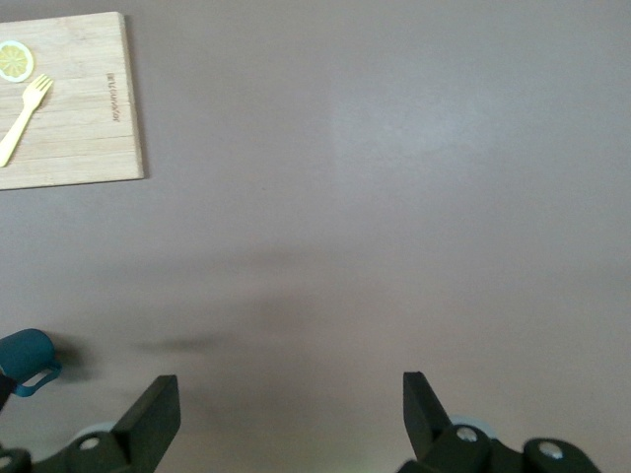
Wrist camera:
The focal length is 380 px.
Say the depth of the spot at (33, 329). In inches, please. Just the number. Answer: 24.9
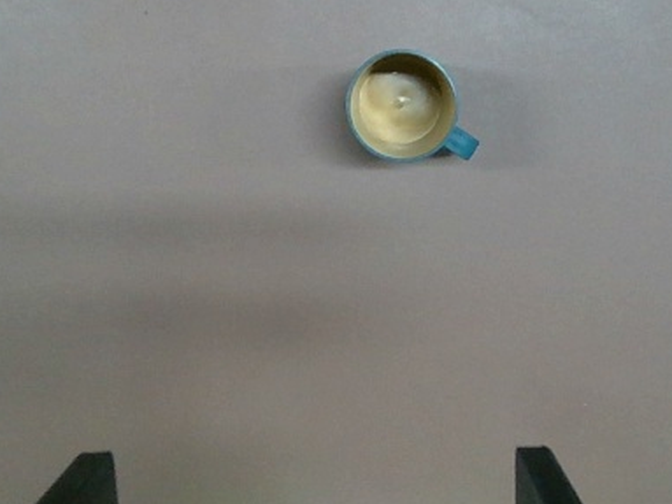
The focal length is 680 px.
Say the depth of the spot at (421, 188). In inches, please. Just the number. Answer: 23.7
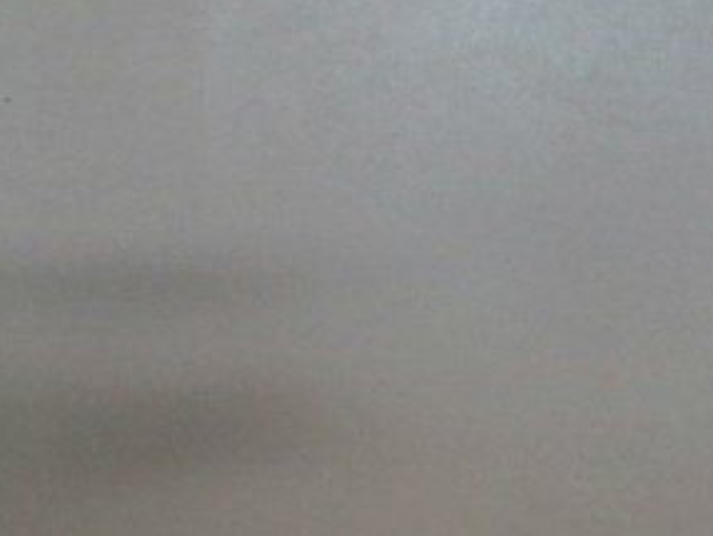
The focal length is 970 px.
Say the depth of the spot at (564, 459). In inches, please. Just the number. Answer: 23.6
